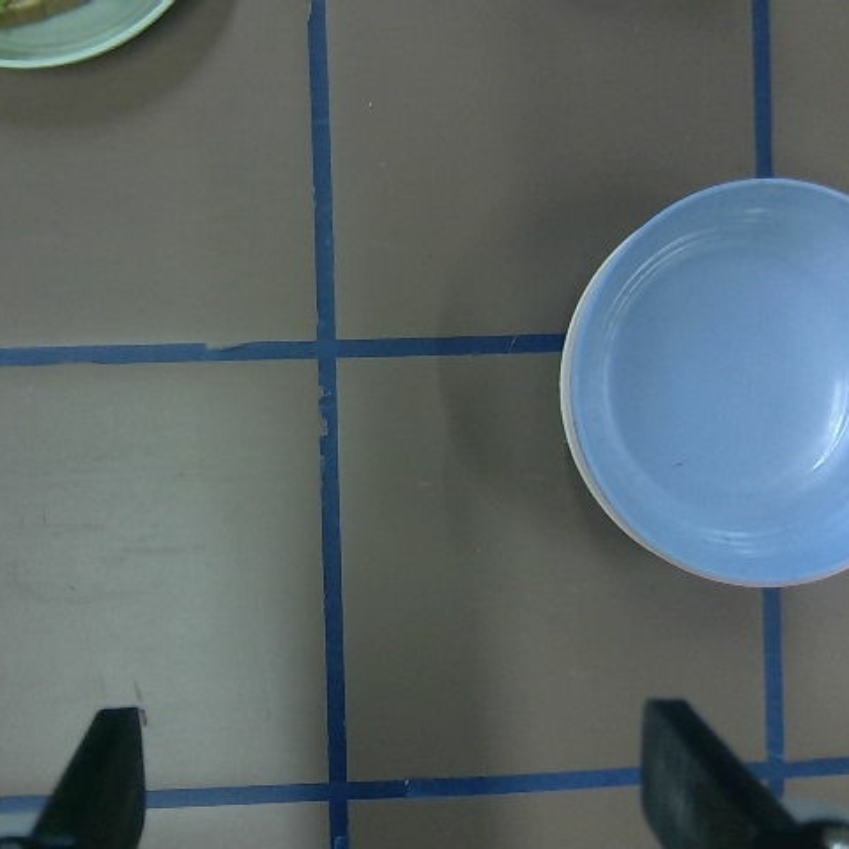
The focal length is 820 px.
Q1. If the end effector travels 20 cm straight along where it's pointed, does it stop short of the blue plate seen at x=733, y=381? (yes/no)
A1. yes

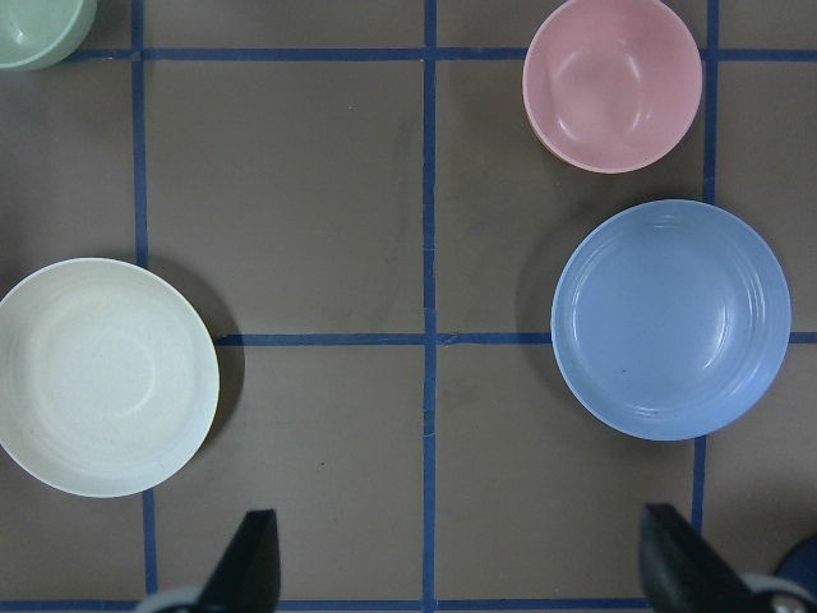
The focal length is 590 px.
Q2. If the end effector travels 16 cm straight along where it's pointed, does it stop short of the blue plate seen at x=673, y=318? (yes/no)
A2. yes

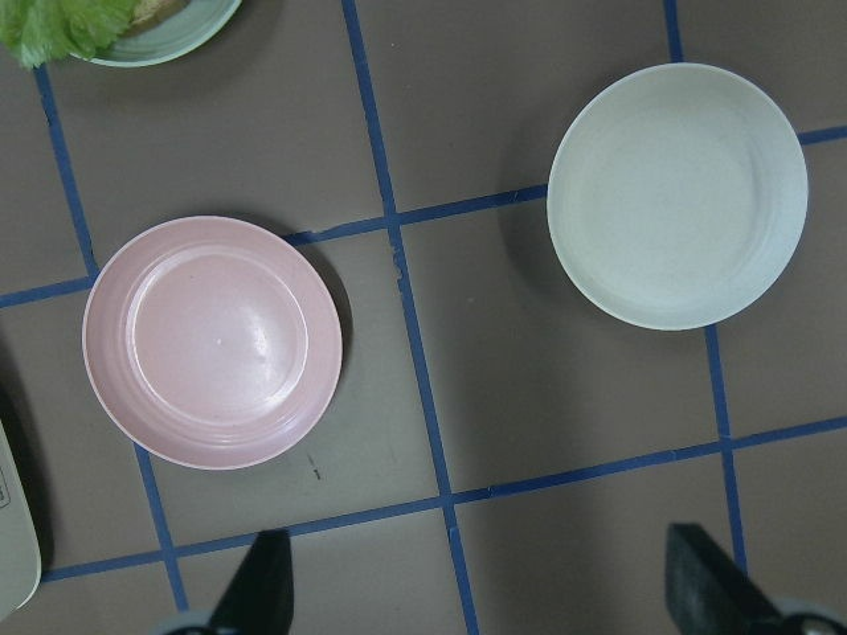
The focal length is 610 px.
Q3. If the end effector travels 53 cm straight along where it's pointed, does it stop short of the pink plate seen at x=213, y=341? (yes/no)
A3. no

